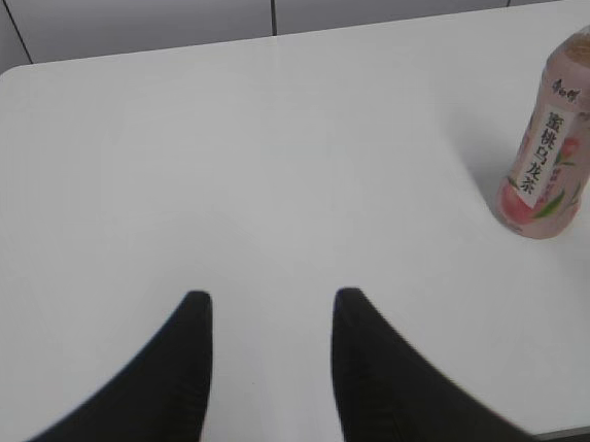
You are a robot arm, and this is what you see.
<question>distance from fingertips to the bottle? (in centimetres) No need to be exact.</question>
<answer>The Euclidean distance from the gripper fingertips to the bottle is 37 centimeters.</answer>
